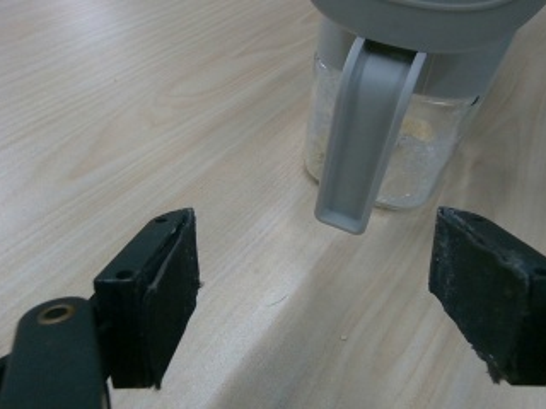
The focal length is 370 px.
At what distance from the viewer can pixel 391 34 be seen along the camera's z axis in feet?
0.353

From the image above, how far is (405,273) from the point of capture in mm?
164

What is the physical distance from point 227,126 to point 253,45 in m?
0.108

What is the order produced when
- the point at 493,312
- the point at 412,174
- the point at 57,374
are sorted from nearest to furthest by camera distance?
the point at 57,374, the point at 493,312, the point at 412,174

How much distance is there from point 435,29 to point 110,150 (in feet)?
0.588

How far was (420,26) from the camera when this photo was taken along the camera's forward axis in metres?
0.103

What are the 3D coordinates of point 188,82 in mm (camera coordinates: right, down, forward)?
(-59, -86, 262)

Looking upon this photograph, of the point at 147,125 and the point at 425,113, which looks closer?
the point at 425,113

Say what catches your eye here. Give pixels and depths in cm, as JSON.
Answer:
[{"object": "jar", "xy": [389, 145], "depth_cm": 12.2}]

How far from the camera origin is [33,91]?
25.2 centimetres

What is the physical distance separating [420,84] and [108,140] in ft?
0.571

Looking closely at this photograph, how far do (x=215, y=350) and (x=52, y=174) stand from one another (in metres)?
0.134

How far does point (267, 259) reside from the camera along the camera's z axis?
0.168 metres

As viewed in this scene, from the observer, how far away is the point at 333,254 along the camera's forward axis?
171mm

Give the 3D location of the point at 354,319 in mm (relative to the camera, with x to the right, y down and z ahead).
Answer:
(33, 47, 150)

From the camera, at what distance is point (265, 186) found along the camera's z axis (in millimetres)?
198

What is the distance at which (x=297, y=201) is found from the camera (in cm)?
19.1

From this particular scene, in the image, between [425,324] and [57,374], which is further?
[425,324]
